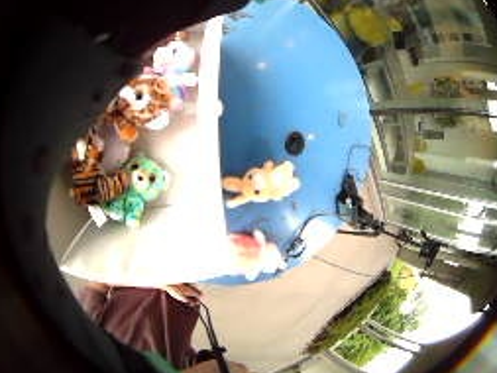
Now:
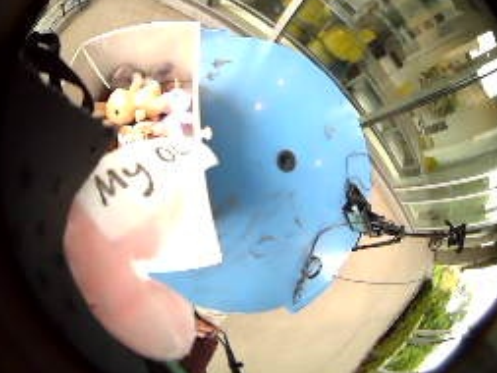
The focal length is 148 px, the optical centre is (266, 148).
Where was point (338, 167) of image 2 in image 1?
[341, 157]
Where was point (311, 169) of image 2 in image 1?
[316, 155]
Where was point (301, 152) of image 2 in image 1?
[310, 136]
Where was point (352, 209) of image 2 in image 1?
[346, 201]
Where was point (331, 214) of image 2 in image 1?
[324, 202]
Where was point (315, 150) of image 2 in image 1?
[323, 136]
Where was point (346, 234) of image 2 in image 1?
[333, 223]
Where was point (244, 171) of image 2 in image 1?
[251, 151]
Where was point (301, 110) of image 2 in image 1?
[320, 91]
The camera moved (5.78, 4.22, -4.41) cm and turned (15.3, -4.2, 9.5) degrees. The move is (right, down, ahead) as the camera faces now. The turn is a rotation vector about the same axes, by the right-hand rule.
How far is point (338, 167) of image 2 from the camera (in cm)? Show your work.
Match in image 1: (341, 157)
Lens distortion: too large to triangulate
Estimated depth: about 52.8 cm
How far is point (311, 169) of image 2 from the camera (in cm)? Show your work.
Match in image 1: (316, 155)
Lens distortion: small
Without the rotation = (316, 155) rotated by (-15.3, 4.2, -9.5) degrees = (335, 187)
Disparity in x = 335 - 311 = 24 px
Pixels from centre = 335 - 266 = 69 px
Depth = (focal length * move right - pixels from centre * move ahead) / disparity = (148 * 5.78 - 69 * (-4.41)) / 24 = (855.44 - (-304.29)) / 24 = 1159.73 / 24 = 48.3 cm
